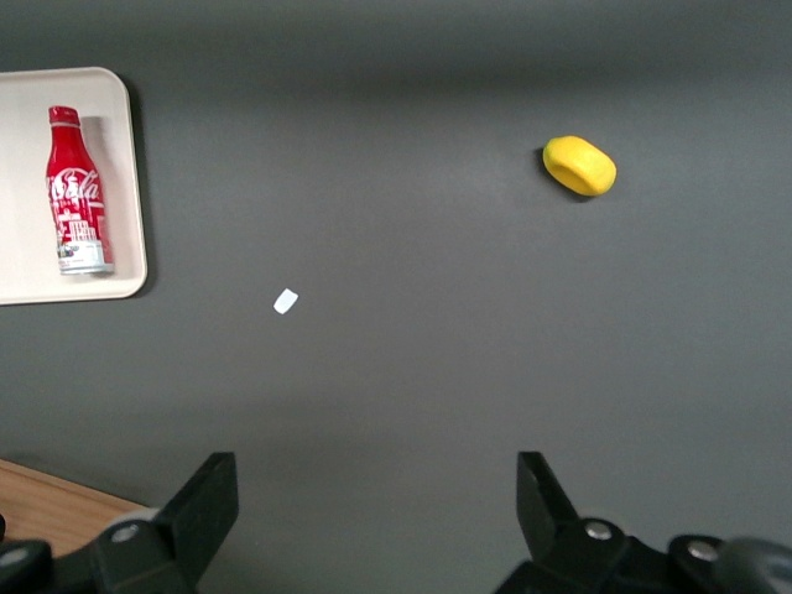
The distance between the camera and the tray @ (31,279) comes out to 58.1 cm.
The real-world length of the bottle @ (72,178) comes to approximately 18.5 cm.
